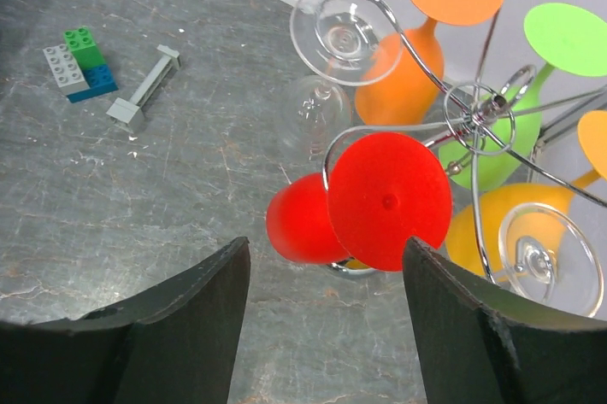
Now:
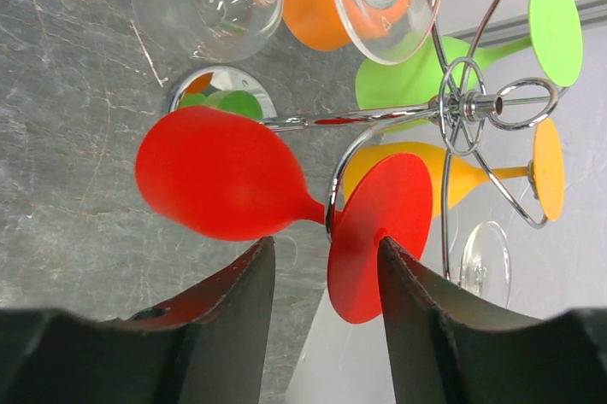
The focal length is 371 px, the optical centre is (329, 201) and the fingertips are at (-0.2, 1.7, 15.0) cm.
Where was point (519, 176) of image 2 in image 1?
[597, 178]
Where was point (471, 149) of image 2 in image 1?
[503, 149]
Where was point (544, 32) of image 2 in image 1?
[551, 38]
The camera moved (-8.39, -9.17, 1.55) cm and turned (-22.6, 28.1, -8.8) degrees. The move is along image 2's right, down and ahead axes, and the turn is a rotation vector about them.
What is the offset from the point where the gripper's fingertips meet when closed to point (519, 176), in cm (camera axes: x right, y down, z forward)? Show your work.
Match in image 1: (597, 178)
Lens distortion: small
Corrected for the turn = (597, 178) rotated by (22.6, -28.1, 8.8) degrees = (400, 63)
Shift in x = 400 - 519 = -119 px
Pixels from centre = 400 - 329 = 71 px
Depth = (focal length × move right - pixels from centre × move ahead) / shift = (371 × (-8.39) - 71 × 1.55) / (-119) = (-3112.69 - 110.05) / (-119) = -3222.74 / (-119) = 27.1 cm
Right of the camera = (x - centre x) × depth / focal length = (519 - 329) × 27.1 / 371 = 13.9 cm
Down from the camera = (y - centre y) × depth / focal length = (176 - 201) × 27.1 / 371 = -1.8 cm
From the fingertips = (right, down, depth) - fingertips = (13.9, -1.8, 27.1) - (-0.2, 1.7, 15.0) = (14.1, -3.5, 12.1) cm
Would closing now pinch that exact spot? no
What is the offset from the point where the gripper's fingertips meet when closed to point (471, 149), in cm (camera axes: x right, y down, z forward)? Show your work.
Match in image 1: (503, 149)
Lens distortion: small
Corrected for the turn = (503, 149) rotated by (22.6, -28.1, 8.8) degrees = (335, 10)
Shift in y = 10 - 149 = -139 px
Pixels from centre = 10 - 201 = -191 px
Depth = (focal length × move down - pixels from centre × move ahead) / shift = (371 × (-9.17) - (-191) × 1.55) / (-139) = (-3402.07 - (-296.05)) / (-139) = -3106.02 / (-139) = 22.3 cm
Right of the camera = (x - centre x) × depth / focal length = (471 - 329) × 22.3 / 371 = 8.5 cm
Down from the camera = (y - centre y) × depth / focal length = (149 - 201) × 22.3 / 371 = -3.1 cm
From the fingertips = (right, down, depth) - fingertips = (8.5, -3.1, 22.3) - (-0.2, 1.7, 15.0) = (8.7, -4.8, 7.3) cm
Would closing now pinch that exact spot? no
